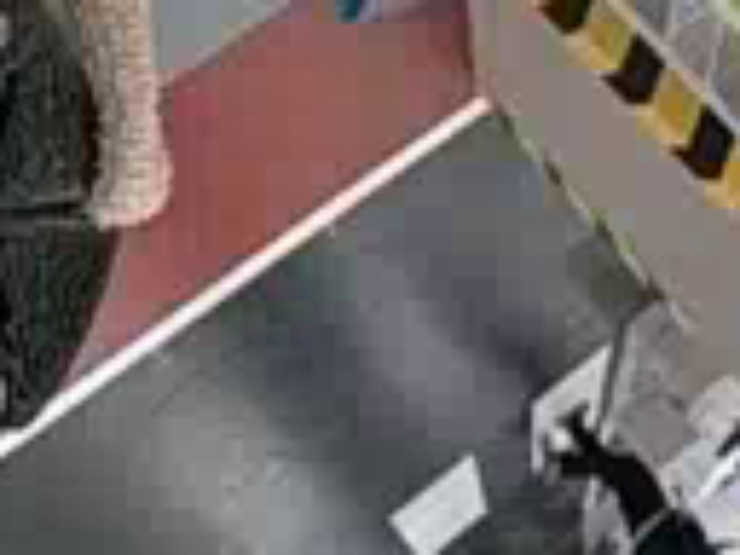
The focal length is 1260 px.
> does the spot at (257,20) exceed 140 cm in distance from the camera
yes
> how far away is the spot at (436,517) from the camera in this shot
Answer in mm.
Estimated at 7396 mm.
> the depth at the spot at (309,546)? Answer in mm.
That's 5986 mm.
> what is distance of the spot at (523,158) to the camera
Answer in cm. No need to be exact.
Approximately 376 cm.
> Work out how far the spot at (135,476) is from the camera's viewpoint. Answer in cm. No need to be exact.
About 379 cm from the camera.
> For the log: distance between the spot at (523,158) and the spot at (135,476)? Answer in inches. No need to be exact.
About 58 in.
